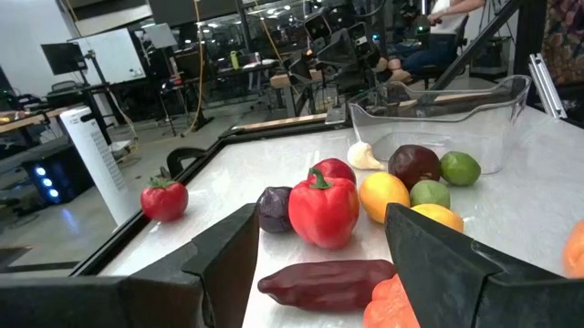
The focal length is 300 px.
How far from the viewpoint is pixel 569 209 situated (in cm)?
33.9

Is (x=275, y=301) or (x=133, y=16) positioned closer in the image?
(x=275, y=301)

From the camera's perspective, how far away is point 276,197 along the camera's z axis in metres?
0.389

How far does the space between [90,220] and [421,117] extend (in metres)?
2.973

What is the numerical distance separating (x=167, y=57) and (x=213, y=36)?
2.627 ft

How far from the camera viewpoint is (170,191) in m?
0.470

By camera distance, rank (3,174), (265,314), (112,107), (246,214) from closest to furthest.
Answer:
(246,214) < (265,314) < (3,174) < (112,107)

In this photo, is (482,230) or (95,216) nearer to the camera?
(482,230)

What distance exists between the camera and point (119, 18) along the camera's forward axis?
480.6 centimetres

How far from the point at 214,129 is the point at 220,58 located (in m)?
1.163

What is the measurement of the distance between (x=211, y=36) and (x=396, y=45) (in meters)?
3.224

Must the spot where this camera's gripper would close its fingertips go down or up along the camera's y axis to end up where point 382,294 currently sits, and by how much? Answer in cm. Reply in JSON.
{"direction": "down", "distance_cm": 7.7}

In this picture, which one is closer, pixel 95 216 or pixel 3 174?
pixel 95 216

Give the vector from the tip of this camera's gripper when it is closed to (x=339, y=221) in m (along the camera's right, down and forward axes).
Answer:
(0.038, 0.040, 0.209)

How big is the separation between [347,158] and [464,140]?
8.29 inches

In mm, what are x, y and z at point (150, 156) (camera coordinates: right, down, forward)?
(-1986, -145, 4033)

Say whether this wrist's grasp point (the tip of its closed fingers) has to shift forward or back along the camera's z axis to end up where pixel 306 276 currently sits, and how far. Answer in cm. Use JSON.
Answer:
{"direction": "forward", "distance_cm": 17.1}

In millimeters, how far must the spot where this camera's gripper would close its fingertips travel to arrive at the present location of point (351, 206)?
225

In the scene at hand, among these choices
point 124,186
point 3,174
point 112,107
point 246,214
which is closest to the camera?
point 246,214

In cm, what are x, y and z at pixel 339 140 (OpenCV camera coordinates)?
(10.4, -6.0, 68.4)

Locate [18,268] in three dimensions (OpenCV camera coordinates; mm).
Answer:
(-1989, 732, 2109)

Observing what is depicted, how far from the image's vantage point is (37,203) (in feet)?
10.080

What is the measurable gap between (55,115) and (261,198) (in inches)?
151.92

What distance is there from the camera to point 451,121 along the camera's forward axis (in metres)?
0.423

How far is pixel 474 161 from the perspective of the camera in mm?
402

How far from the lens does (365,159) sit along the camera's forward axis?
514 mm

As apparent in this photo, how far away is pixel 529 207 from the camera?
13.96 inches
